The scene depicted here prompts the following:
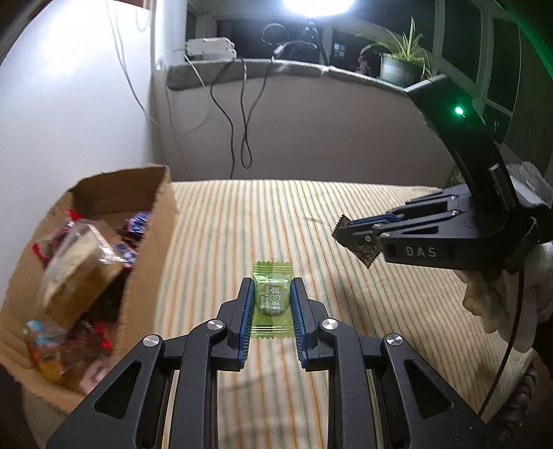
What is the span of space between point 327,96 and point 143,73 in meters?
0.49

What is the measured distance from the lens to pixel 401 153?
2.006 feet

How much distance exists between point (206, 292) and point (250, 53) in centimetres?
127.6

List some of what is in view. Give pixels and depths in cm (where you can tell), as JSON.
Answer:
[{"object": "striped cloth", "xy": [311, 213], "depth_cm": 26.5}, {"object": "potted plant", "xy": [400, 62]}, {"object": "green candy packet", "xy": [271, 296], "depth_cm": 11.5}, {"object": "small dark packet", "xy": [366, 253], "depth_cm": 17.0}, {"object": "open cardboard box", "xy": [152, 242], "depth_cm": 15.5}]

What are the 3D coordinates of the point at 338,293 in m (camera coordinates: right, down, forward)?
(0.061, 0.059, 0.185)

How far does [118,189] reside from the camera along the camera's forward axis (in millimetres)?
223

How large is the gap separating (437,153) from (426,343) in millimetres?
801

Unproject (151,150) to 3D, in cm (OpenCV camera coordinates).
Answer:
(-33.4, -22.0, 49.0)

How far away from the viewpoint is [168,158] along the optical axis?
56.6 cm

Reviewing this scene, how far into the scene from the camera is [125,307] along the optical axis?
0.315ft

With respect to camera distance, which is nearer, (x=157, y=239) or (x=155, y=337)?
(x=155, y=337)

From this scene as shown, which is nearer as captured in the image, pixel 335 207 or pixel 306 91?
pixel 335 207

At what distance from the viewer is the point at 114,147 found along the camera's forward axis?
0.32 m

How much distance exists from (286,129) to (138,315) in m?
0.56

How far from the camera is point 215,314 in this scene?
0.16m

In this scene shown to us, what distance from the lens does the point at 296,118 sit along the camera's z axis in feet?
1.71

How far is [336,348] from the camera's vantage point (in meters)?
0.07
